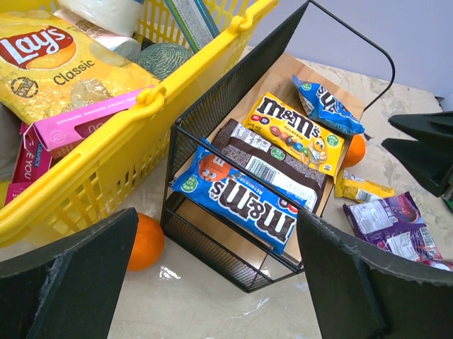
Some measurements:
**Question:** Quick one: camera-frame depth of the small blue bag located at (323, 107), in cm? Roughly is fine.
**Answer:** Approximately 35 cm

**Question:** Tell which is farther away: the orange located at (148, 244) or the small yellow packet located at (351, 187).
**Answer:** The small yellow packet

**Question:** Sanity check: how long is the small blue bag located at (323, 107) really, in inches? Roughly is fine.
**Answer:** Approximately 4 in

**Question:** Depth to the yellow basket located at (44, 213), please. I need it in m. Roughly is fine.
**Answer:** Approximately 0.18 m

